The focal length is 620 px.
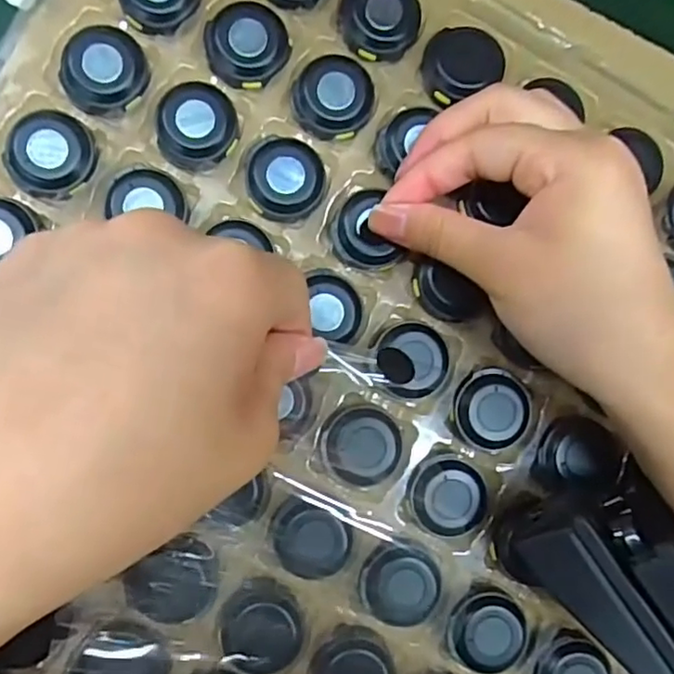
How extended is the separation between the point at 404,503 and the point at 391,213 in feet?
0.343

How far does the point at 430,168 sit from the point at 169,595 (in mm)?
171

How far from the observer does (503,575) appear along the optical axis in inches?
9.18

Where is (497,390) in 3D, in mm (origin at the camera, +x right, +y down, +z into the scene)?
(59, 20, 231)

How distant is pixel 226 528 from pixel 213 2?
190mm

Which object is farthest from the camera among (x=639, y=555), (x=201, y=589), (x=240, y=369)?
(x=201, y=589)

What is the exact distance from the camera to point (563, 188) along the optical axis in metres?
0.181

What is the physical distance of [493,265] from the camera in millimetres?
195

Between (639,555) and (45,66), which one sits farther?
(45,66)

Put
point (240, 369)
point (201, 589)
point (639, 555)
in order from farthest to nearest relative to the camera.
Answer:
point (201, 589), point (639, 555), point (240, 369)

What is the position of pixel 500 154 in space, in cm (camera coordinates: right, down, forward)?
(5.1, -5.7, 19.5)

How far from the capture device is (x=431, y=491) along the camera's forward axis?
0.228 m

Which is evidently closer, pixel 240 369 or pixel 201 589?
pixel 240 369

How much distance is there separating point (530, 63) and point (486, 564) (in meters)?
0.191

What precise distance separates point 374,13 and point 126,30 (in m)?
0.091

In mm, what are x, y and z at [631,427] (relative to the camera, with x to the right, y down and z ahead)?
(89, 27, 189)

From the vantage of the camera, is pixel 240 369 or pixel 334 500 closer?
pixel 240 369

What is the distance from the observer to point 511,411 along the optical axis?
0.762 feet

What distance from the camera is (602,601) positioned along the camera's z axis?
0.635 ft

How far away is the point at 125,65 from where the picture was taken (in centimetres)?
22.4

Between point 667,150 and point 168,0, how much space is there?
0.198 meters

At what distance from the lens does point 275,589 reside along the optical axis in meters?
0.222

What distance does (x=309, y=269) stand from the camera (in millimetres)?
226
